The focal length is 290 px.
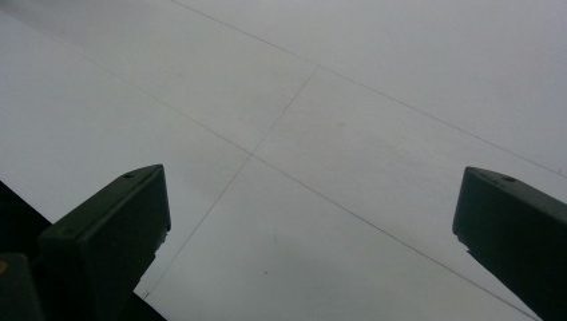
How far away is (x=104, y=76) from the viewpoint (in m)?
0.238

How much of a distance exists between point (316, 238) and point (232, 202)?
0.059m

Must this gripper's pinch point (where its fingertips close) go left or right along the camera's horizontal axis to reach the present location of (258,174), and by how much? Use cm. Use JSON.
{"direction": "left", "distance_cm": 2.5}

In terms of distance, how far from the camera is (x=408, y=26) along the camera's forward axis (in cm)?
24.7

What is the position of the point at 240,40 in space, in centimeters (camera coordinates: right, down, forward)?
(-3.7, -10.2, 24.8)

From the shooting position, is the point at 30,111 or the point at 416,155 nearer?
the point at 416,155

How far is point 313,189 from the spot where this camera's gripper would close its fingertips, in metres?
0.081

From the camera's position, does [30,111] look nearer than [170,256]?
No

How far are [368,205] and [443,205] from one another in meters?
0.047

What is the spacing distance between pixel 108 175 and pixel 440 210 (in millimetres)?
222

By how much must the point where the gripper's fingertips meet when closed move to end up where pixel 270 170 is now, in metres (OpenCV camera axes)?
(-0.017, 0.001, 0.085)

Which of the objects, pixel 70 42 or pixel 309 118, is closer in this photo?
pixel 309 118

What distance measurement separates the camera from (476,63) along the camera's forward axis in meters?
0.228

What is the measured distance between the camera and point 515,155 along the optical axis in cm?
19.4

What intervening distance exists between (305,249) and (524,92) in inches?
7.87

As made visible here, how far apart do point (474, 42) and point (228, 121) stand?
210mm

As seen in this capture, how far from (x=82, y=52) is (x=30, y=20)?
0.073 metres

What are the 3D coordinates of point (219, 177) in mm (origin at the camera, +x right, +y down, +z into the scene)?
(-43, 12, 198)

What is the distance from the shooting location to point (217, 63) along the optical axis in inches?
9.40

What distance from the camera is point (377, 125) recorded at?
20.9 centimetres

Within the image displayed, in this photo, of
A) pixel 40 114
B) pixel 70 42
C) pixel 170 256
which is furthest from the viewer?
pixel 70 42

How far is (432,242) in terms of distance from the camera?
174 millimetres

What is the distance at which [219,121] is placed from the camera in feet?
0.708

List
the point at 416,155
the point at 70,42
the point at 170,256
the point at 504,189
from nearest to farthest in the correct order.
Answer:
the point at 504,189
the point at 170,256
the point at 416,155
the point at 70,42

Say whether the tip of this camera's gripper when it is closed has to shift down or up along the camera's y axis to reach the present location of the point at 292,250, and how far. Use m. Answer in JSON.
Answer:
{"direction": "down", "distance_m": 0.048}

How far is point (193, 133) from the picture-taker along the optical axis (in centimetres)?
21.2

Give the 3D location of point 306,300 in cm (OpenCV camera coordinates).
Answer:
(1.4, 8.0, 16.5)
